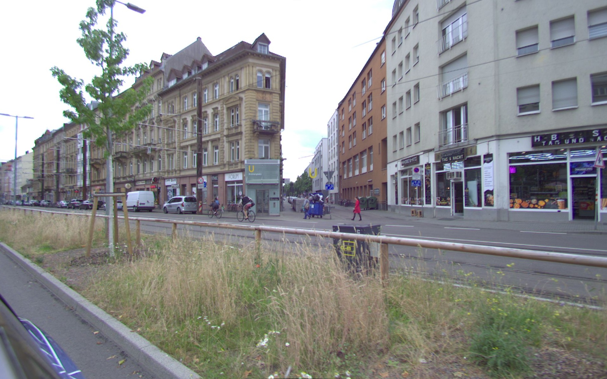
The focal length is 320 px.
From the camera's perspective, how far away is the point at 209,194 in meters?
35.3

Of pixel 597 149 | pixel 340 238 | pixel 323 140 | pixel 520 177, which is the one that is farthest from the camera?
pixel 323 140

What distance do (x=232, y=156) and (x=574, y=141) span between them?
27.5m

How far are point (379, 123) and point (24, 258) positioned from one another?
3152 cm

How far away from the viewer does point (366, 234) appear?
12.5 m

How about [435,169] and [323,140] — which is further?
[323,140]

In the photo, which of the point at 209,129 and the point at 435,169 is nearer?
the point at 435,169

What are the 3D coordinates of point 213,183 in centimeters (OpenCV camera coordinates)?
(-942, -58, 3491)

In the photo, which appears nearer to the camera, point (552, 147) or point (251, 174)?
point (552, 147)

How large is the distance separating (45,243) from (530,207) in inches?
814

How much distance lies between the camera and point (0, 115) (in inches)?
1056

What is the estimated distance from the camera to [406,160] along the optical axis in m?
25.4

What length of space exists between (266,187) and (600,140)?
19920 millimetres

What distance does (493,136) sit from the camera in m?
17.0

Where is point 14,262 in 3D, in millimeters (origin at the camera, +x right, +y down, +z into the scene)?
(-6526, 1665, 7237)

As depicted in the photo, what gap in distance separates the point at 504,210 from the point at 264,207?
54.0ft

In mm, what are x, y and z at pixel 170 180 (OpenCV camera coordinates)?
(-16902, -1037, 41617)

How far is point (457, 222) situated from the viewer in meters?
17.9

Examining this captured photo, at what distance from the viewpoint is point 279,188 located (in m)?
25.6

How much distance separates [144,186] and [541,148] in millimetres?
47112

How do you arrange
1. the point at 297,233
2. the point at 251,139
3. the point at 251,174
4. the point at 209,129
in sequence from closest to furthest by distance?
the point at 297,233 < the point at 251,174 < the point at 251,139 < the point at 209,129

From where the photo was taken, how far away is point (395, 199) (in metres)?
29.7

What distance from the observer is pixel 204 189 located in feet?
104
